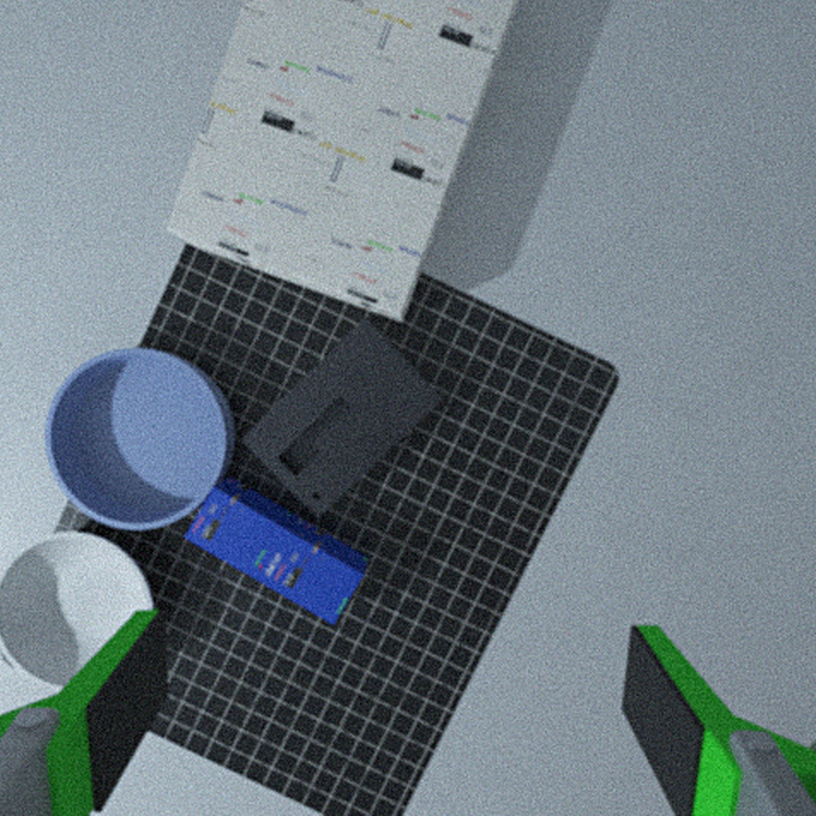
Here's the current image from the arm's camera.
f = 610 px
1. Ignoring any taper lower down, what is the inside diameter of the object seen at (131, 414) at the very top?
103 millimeters
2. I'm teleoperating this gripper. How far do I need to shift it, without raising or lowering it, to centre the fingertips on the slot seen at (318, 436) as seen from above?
61 millimeters
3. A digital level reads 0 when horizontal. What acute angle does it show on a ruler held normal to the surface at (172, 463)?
90°
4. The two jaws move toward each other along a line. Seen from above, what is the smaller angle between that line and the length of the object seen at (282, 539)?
29°
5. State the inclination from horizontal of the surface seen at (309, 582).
0°
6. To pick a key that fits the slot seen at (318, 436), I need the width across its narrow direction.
17 millimeters
